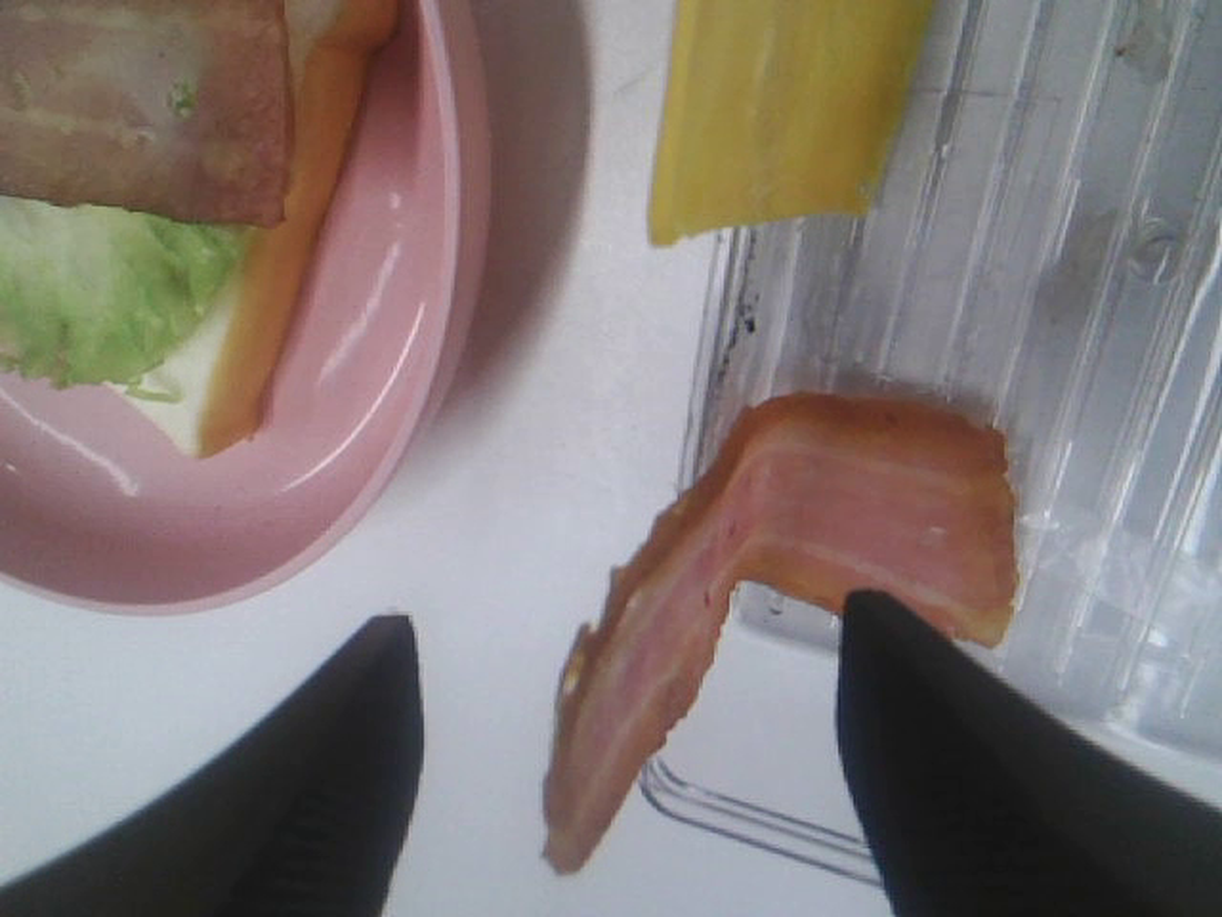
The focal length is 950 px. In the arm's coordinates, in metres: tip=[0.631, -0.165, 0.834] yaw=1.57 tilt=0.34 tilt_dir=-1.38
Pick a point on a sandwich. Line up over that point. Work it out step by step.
Sandwich: pixel (176, 132)
Where the gripper would land: (613, 671)
Error right in the picture: about -0.101 m
Error up in the picture: about 0.052 m
Picture right, in the arm's axes = (cos(yaw), sin(yaw)) = (cos(1.57), sin(1.57)) = (0.001, 1.000)
Picture up, in the arm's axes = (-sin(yaw), cos(yaw)) = (-1.000, 0.001)
Move = error right * picture right + error up * picture up = -0.101 * (0.001, 1.000) + 0.052 * (-1.000, 0.001) = (-0.052, -0.101) m
Target = tip + move = (0.631, -0.165) + (-0.052, -0.101) = (0.579, -0.266) m
Distance to move = sqrt((-0.052)^2 + (-0.101)^2) = 0.114 m
Lined up to begin with (within 0.02 m)? 0.114 >= 0.02, so no
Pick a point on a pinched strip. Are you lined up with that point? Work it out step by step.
Pinched strip: pixel (833, 495)
Where the gripper would land: (613, 671)
Error right in the picture: about 0.021 m
Error up in the picture: about -0.010 m (as if seen from straight overhead; perspective puts the point's pixel above the landing spot)
Picture right, in the arm's axes = (cos(yaw), sin(yaw)) = (cos(1.57), sin(1.57)) = (0.001, 1.000)
Picture up, in the arm's axes = (-sin(yaw), cos(yaw)) = (-1.000, 0.001)
Move = error right * picture right + error up * picture up = 0.021 * (0.001, 1.000) + (-0.010) * (-1.000, 0.001) = (0.010, 0.021) m
Target = tip + move = (0.631, -0.165) + (0.010, 0.021) = (0.641, -0.144) m
Distance to move = sqrt(0.010^2 + 0.021^2) = 0.023 m
Lined up (within 0.02 m)? 0.023 >= 0.02, so no
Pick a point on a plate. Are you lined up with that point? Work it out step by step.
Plate: pixel (117, 524)
Where the gripper would land: (613, 671)
Error right in the picture: about -0.148 m
Error up in the picture: about -0.045 m (as if seen from straight overhead; perspective puts the point's pixel above the landing spot)
Picture right, in the arm's axes = (cos(yaw), sin(yaw)) = (cos(1.57), sin(1.57)) = (0.001, 1.000)
Picture up, in the arm's axes = (-sin(yaw), cos(yaw)) = (-1.000, 0.001)
Move = error right * picture right + error up * picture up = -0.148 * (0.001, 1.000) + (-0.045) * (-1.000, 0.001) = (0.045, -0.148) m
Target = tip + move = (0.631, -0.165) + (0.045, -0.148) = (0.676, -0.313) m
Distance to move = sqrt(0.045^2 + (-0.148)^2) = 0.155 m
Lined up (within 0.02 m)? 0.155 >= 0.02, so no
